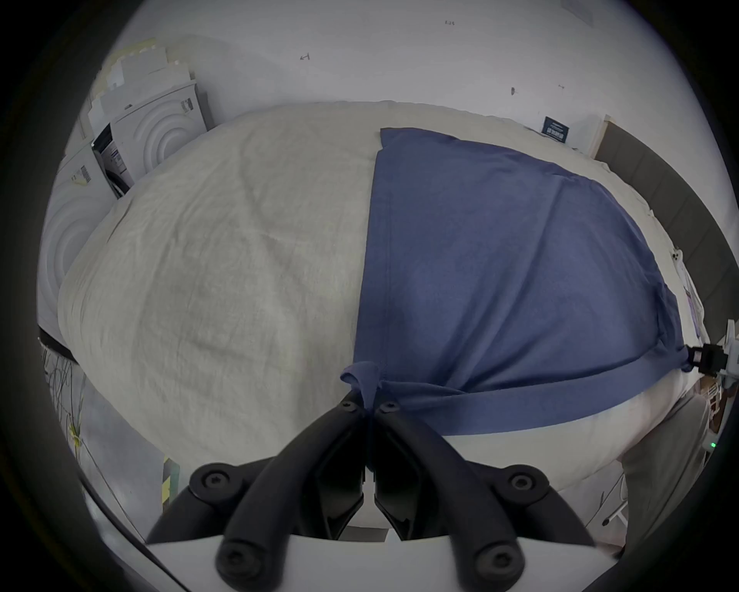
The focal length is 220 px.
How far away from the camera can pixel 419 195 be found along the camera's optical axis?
0.21 meters

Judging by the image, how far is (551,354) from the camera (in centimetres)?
12.2

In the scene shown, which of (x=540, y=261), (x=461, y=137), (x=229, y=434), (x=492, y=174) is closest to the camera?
(x=229, y=434)

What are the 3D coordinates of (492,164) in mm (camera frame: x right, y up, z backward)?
(189, 205, -264)

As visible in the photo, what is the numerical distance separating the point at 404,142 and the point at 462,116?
497 mm

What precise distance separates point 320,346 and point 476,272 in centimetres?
12.6

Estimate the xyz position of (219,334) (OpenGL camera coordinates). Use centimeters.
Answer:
(-10.9, -2.8, -13.2)

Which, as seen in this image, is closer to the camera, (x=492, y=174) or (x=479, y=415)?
(x=479, y=415)

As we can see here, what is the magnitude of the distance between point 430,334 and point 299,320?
0.280ft

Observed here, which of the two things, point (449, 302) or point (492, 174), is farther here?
point (492, 174)

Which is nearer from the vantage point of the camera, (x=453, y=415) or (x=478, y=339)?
(x=453, y=415)

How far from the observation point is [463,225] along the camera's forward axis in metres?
0.18

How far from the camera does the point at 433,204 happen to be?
0.20 m

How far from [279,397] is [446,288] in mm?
130

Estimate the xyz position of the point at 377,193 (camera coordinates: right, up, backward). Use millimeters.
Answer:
(8, 109, -215)

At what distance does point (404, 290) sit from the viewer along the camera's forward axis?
0.15 m

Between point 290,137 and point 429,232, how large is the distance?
381 mm

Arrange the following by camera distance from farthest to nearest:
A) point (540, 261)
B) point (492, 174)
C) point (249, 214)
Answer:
point (492, 174) → point (249, 214) → point (540, 261)

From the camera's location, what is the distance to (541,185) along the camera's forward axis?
241mm

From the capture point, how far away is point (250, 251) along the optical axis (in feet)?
0.57

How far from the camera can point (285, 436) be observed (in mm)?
100

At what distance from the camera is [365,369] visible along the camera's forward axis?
118mm

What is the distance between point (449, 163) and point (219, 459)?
1.266 feet
